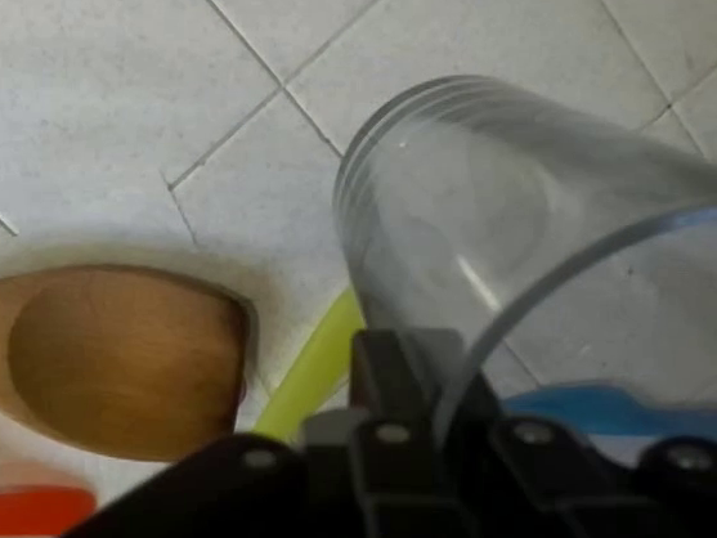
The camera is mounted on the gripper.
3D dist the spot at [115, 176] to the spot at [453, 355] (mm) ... 212
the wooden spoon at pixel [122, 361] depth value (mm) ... 336
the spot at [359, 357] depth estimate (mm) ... 156
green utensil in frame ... true
